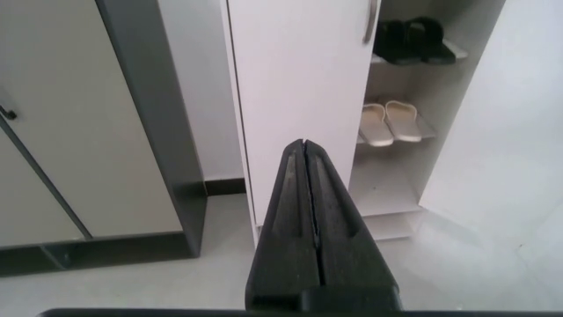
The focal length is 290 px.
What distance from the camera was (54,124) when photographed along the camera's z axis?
52.2cm

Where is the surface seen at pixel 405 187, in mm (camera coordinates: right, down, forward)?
(363, 73, 835)

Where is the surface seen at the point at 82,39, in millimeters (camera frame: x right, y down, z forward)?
(-306, -189, 439)

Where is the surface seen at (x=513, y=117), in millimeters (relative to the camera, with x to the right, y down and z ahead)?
(442, -84, 544)

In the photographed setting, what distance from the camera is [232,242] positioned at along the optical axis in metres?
0.873

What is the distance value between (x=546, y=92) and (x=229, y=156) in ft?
2.541

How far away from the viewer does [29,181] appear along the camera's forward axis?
0.596 m

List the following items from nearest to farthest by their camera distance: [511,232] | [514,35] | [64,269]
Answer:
1. [514,35]
2. [511,232]
3. [64,269]

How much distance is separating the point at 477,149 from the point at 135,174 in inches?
28.81

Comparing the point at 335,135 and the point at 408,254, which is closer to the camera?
the point at 335,135

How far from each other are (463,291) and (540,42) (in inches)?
24.45

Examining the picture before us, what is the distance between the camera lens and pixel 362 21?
46.4 centimetres

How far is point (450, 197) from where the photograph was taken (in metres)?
0.709

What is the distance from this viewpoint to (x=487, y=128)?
58.0cm

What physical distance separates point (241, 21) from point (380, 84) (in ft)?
1.670

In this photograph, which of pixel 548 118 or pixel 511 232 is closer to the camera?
pixel 548 118

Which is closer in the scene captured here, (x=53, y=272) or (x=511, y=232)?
(x=511, y=232)

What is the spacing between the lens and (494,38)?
0.505 metres

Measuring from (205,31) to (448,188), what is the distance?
705 millimetres

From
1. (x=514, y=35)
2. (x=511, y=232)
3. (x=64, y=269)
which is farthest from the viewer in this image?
(x=64, y=269)

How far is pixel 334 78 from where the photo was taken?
1.709 ft

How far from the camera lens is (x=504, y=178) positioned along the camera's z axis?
0.608 metres

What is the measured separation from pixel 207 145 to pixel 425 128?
622 millimetres
